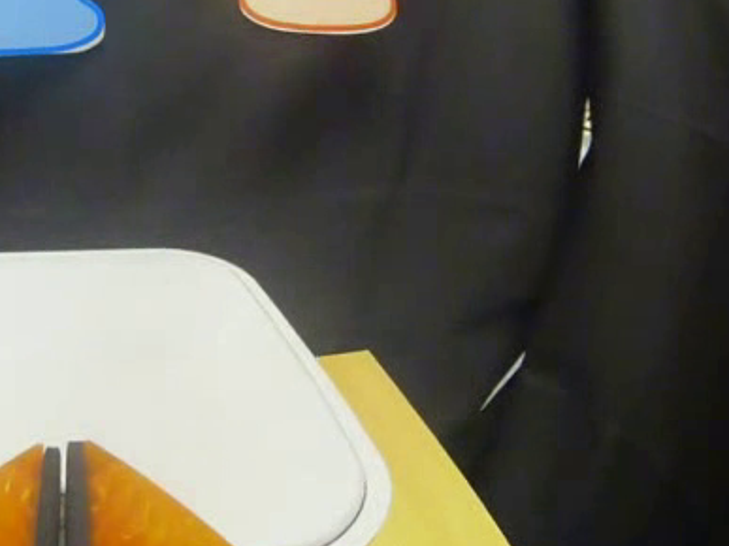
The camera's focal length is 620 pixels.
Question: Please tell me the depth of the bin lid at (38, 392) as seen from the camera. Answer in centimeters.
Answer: approximately 17.5 centimeters

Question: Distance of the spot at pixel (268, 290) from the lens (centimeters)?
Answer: approximately 64.6 centimeters

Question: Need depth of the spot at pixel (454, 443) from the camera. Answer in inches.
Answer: approximately 36.9 inches

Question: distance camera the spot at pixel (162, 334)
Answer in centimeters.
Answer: approximately 22.7 centimeters

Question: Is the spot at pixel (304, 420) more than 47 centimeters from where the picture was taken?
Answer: no

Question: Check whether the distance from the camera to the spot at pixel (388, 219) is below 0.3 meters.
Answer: no

